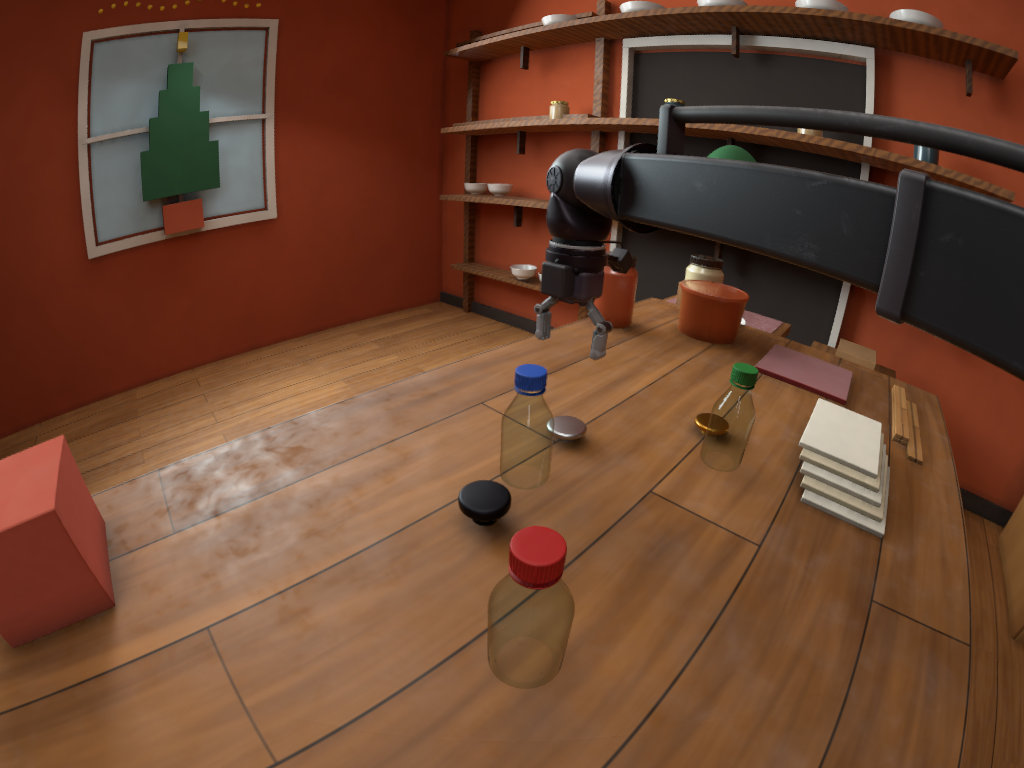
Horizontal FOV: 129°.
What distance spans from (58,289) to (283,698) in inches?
118.63

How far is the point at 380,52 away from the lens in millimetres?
2655

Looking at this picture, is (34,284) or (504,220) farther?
(504,220)

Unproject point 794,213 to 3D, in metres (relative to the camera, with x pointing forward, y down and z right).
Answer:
(0.222, -0.102, 0.168)

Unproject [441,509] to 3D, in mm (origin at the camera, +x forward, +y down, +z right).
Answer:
(451, 129, -72)

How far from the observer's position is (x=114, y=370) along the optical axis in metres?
2.125

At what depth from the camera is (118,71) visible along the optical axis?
4.821 feet

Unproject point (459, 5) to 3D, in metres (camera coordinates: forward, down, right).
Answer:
(2.755, -3.041, -0.422)

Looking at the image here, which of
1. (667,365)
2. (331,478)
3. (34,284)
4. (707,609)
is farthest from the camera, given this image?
(34,284)

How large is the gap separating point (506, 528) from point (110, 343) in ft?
9.898

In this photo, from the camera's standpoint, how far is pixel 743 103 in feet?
5.827

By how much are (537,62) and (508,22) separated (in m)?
0.472

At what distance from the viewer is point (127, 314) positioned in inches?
82.75

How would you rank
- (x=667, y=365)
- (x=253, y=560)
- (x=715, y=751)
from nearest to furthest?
(x=715, y=751) < (x=253, y=560) < (x=667, y=365)

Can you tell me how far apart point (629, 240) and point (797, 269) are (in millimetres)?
999

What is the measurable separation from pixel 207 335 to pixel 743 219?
3.194 meters

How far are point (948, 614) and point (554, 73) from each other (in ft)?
10.339

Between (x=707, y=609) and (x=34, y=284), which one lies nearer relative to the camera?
(x=707, y=609)

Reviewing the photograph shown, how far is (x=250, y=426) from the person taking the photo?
1995 millimetres

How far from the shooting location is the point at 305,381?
2461 millimetres

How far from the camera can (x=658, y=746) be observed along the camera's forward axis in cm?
22.8

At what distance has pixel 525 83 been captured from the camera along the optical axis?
8.680 ft

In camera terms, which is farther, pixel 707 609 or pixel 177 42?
pixel 177 42
